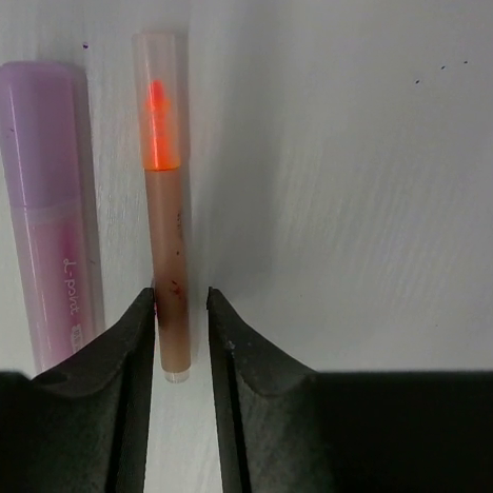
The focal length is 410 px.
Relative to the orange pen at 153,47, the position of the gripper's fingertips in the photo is lower.
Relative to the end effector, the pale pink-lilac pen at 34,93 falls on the left.
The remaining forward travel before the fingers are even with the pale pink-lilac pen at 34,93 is 1 in.
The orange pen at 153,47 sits 5 in from the camera.
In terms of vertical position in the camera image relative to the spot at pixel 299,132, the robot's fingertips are further down.
